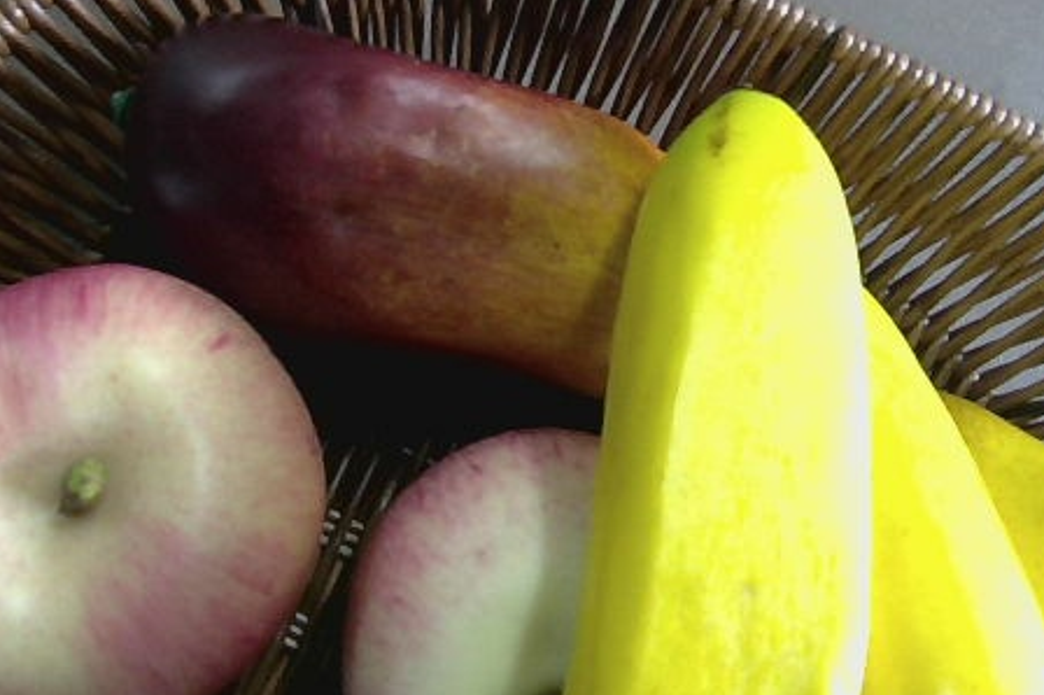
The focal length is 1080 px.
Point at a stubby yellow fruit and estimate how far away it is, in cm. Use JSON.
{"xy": [716, 665], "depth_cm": 13.9}
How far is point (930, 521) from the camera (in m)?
0.16
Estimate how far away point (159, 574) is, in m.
0.17
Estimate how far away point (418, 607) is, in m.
0.17
